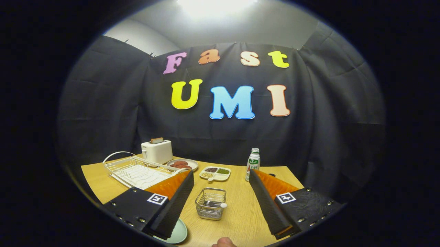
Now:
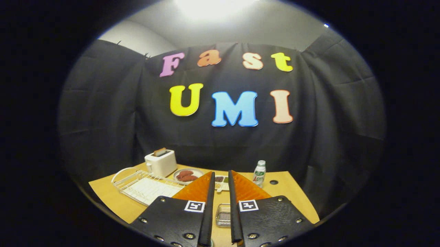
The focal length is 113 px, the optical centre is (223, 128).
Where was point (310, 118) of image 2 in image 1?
[308, 111]
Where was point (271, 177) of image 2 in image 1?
[268, 170]
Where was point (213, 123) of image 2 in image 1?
[211, 116]
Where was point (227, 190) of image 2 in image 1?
[219, 180]
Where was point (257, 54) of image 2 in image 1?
[255, 53]
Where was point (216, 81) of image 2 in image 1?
[214, 77]
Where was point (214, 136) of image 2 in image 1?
[211, 128]
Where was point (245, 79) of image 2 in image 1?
[242, 74]
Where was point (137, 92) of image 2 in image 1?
[141, 88]
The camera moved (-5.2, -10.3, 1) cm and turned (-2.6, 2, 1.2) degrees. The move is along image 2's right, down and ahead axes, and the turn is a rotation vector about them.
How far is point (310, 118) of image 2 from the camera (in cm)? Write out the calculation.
In image 1: (308, 111)
Lens distortion: too large to triangulate
Depth: about 68.9 cm
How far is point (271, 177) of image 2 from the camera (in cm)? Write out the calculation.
In image 1: (268, 170)
Lens distortion: too large to triangulate
Depth: about 62.8 cm
